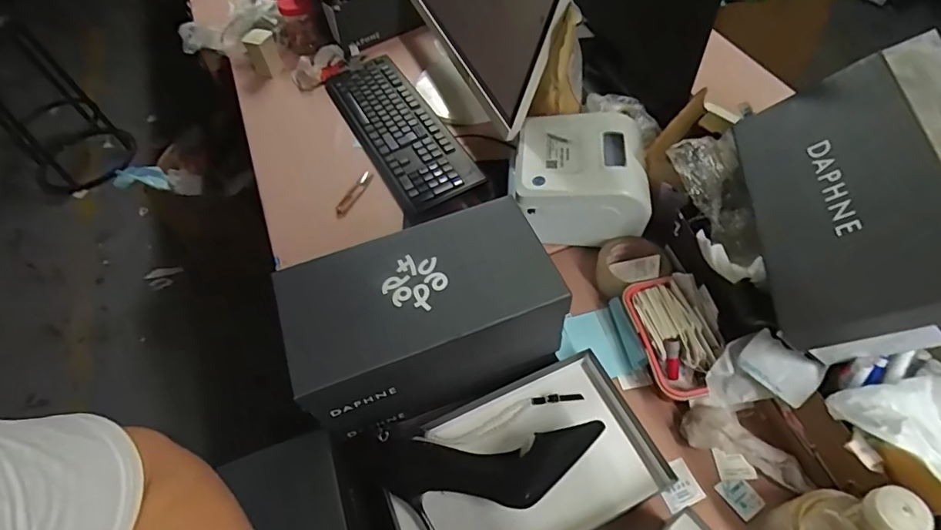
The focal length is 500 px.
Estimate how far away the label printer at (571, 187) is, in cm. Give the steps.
Edge pixels: (509, 179), (648, 180)
Actual size ≈ 21.5 cm
Apparent size = √((648 - 509)² + (180 - 179)²) = 139 px
Distance = focal length × actual size / apparent size = 500 × 21.5 / 139 = 77.3 cm
